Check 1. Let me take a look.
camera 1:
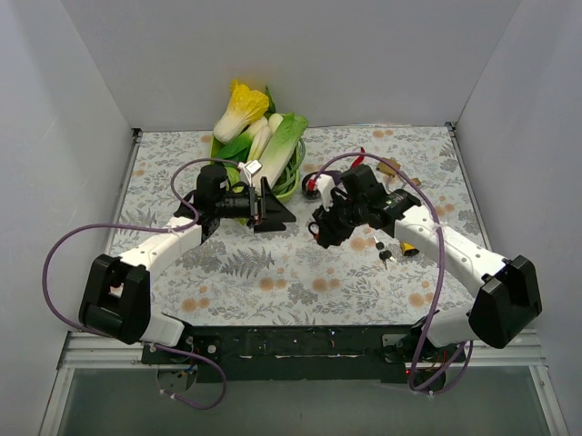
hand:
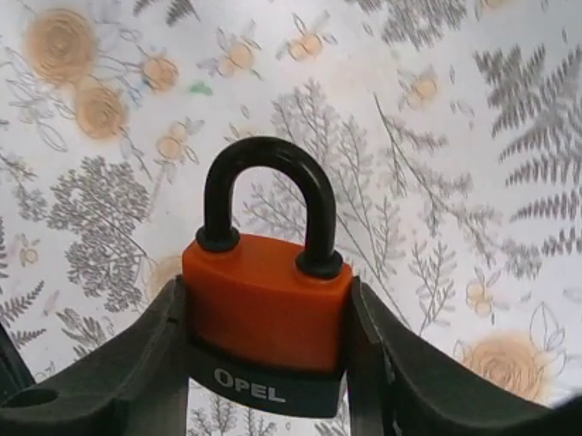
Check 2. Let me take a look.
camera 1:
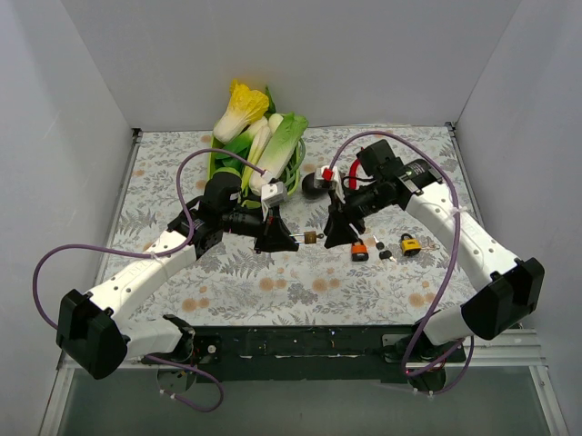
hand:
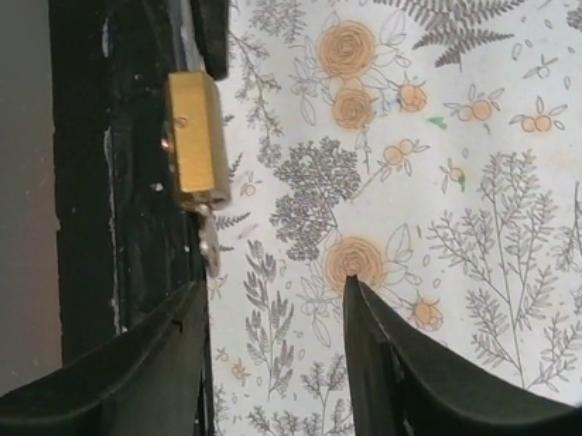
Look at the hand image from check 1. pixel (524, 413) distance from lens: 70mm.
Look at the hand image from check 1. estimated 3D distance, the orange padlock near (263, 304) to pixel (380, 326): 32mm.
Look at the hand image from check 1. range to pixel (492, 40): 270mm.
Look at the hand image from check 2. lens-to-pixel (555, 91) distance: 336mm.
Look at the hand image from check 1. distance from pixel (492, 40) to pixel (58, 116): 227mm.
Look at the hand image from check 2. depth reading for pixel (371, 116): 370mm.
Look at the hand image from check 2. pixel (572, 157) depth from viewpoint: 331mm.
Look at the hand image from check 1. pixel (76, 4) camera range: 290mm.
